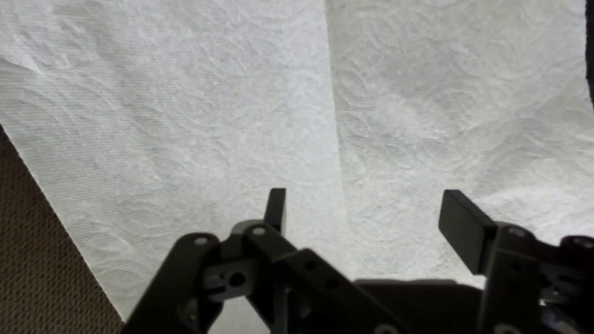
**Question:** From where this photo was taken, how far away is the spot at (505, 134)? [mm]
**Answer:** Close to 233mm.

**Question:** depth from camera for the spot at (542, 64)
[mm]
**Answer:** About 226mm from the camera.

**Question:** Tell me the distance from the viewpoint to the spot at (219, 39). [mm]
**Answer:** I'd estimate 191mm.

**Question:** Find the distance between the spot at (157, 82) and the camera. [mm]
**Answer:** Somewhere near 191mm.

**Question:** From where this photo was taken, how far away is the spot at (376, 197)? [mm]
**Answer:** 237mm.

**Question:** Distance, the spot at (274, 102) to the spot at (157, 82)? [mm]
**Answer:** Roughly 67mm.

